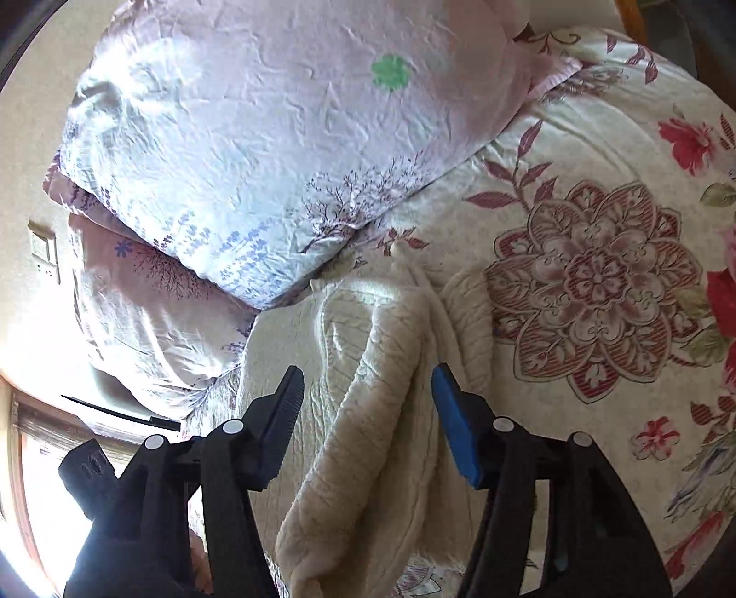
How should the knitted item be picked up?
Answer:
Grip a thick fold of it gently and lift slowly so the knit doesn't snag or stretch.
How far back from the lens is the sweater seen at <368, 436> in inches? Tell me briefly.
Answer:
Along the camera's viewing axis, the sweater seen at <368, 436> is 4.7 inches out.
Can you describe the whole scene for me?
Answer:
A cream knitted garment lies partly folded on a bed with a floral cover, and pale pillows with printed plants are piled beside it. Black gripper jaws reach in from the bottom of the view. Bright light comes in at the lower left.
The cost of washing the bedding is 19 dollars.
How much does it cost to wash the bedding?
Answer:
19 dollars
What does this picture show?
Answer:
It shows a gripper above a cream knitted garment on a flowery bed with pillows.
